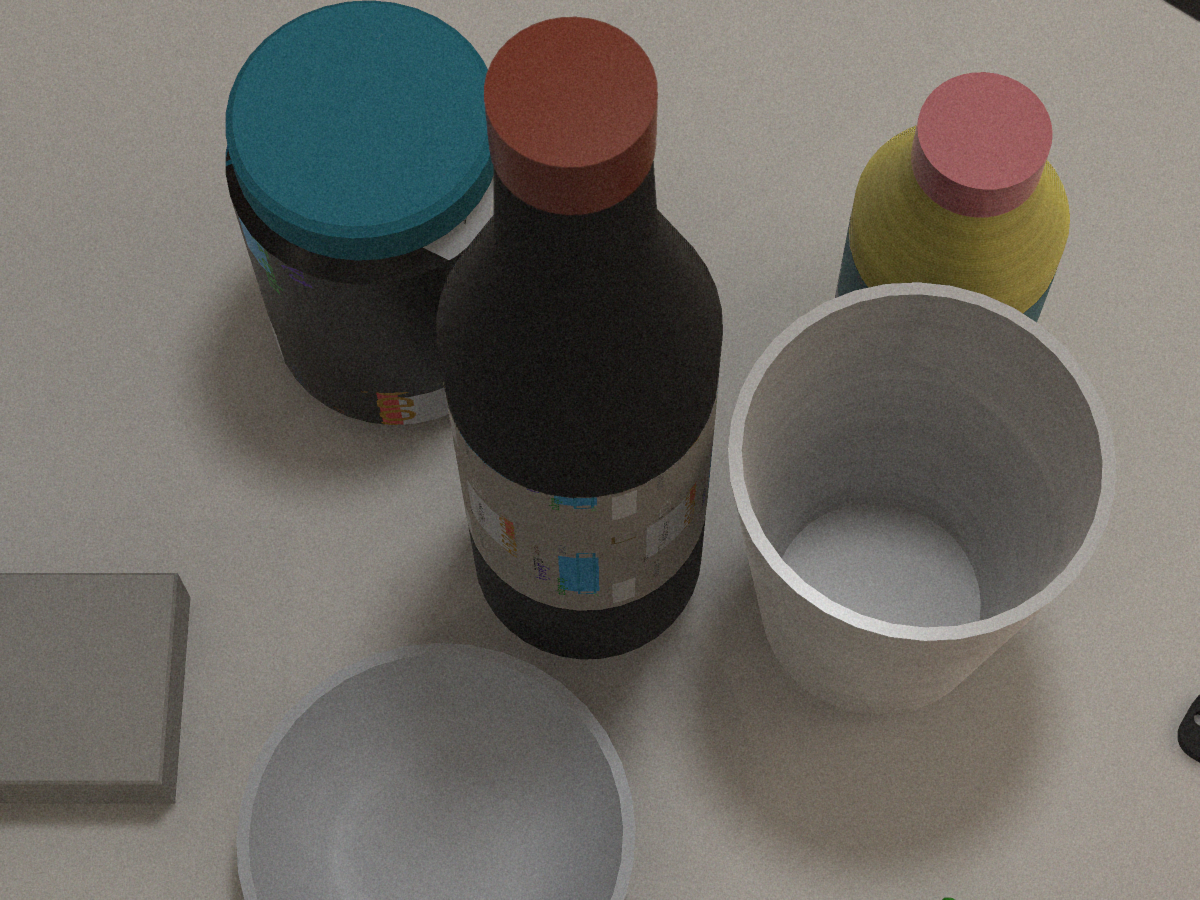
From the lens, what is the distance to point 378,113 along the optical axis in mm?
541

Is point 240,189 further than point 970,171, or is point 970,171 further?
point 240,189

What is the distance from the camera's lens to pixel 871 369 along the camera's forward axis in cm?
55.7

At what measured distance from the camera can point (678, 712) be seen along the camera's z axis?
59.9cm

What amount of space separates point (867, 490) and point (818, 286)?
0.218 ft

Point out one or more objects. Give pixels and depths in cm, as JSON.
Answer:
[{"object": "bottle", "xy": [580, 354], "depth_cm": 45.5}, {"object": "cup", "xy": [913, 488], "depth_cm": 60.6}]

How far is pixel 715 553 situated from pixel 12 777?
0.187 meters

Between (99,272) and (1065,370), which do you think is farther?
(99,272)

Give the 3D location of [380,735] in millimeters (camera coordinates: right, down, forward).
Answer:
(-55, 72, 590)

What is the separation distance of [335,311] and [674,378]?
12.1cm

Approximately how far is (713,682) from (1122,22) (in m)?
0.233

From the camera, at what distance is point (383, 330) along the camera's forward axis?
570mm

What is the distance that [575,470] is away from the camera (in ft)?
1.588

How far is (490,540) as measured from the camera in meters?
0.551

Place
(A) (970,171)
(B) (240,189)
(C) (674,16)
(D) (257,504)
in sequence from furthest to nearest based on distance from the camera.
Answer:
(C) (674,16)
(D) (257,504)
(B) (240,189)
(A) (970,171)

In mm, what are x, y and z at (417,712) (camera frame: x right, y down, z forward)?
(-46, 66, 591)

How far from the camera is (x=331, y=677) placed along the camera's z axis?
58.2cm

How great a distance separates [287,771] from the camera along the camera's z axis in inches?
22.78
